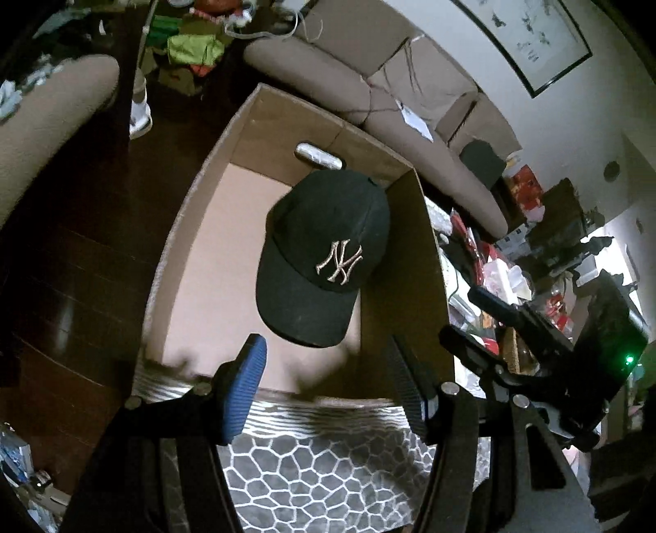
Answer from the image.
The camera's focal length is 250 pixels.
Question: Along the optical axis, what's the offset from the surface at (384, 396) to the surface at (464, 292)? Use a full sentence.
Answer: The surface at (464, 292) is more remote from the camera than the surface at (384, 396) by 161 millimeters.

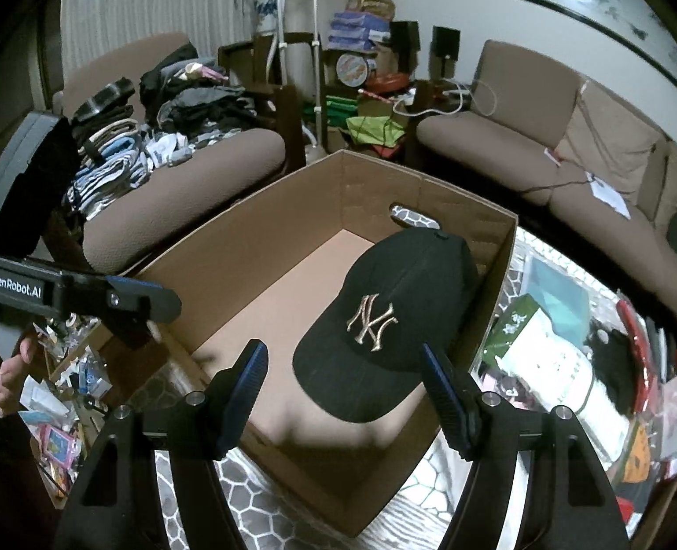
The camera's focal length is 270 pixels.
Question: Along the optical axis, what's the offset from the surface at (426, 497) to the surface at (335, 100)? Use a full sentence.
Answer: The surface at (335, 100) is more remote from the camera than the surface at (426, 497) by 1166 millimeters.

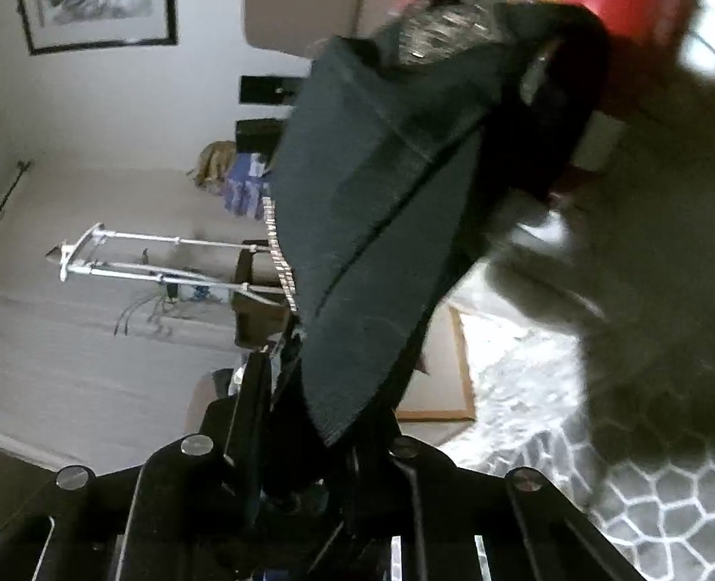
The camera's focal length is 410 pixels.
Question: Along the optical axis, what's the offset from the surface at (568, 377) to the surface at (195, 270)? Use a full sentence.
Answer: The surface at (195, 270) is more remote from the camera than the surface at (568, 377) by 1668 millimeters.

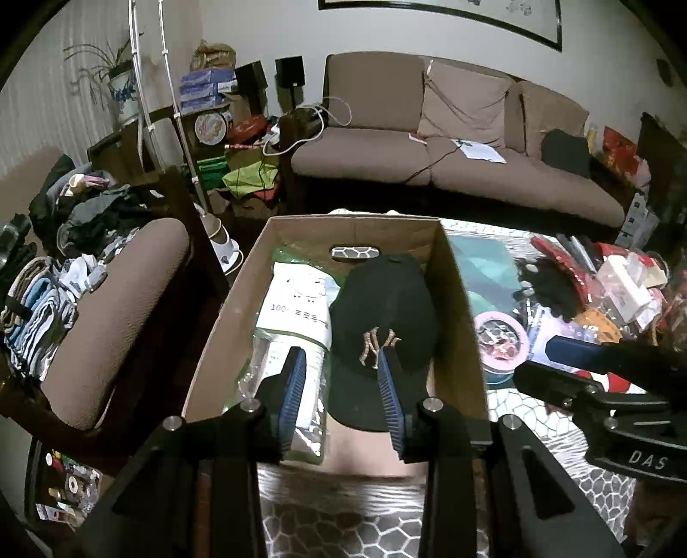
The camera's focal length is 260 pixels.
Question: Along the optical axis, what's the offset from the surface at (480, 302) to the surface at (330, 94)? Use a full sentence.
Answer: The surface at (330, 94) is more remote from the camera than the surface at (480, 302) by 825 millimeters.

